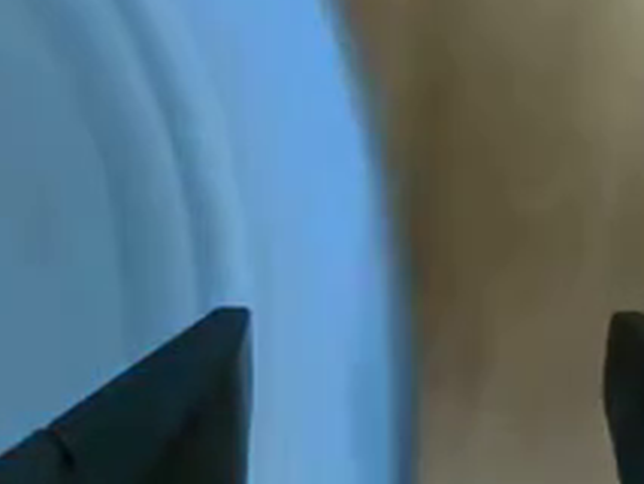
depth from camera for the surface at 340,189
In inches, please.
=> 5.0
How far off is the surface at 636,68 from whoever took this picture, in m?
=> 0.124
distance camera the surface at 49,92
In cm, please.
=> 13.5
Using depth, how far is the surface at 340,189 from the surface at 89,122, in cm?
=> 3.6
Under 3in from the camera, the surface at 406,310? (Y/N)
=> N
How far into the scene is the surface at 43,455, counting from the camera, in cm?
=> 7.0
